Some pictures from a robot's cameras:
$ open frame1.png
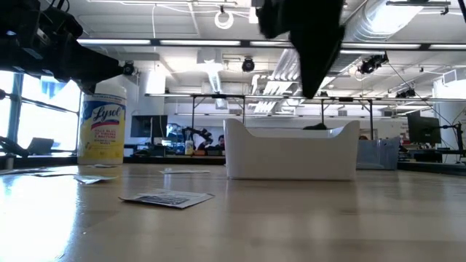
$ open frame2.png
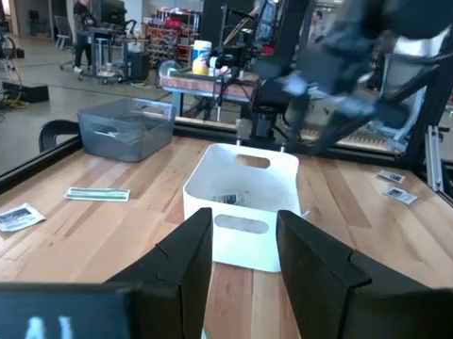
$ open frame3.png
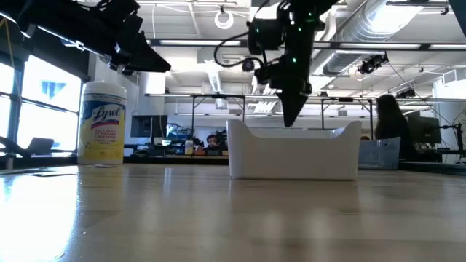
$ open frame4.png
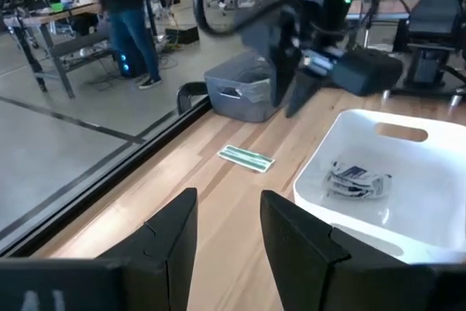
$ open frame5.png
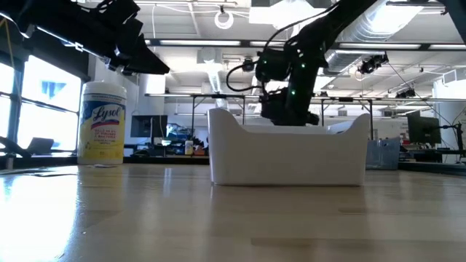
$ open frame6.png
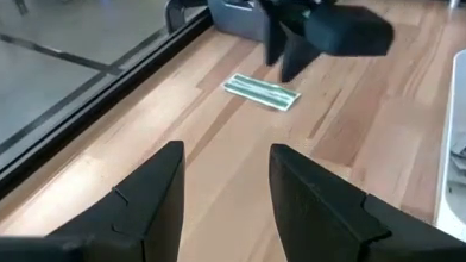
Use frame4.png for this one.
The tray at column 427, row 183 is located 34.6cm from the end effector's fingertips.
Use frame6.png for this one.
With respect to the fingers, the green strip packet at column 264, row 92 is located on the right.
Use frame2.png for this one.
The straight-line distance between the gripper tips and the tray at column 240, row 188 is 39.8cm.
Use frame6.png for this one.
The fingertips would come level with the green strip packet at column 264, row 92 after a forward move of 32.8cm.
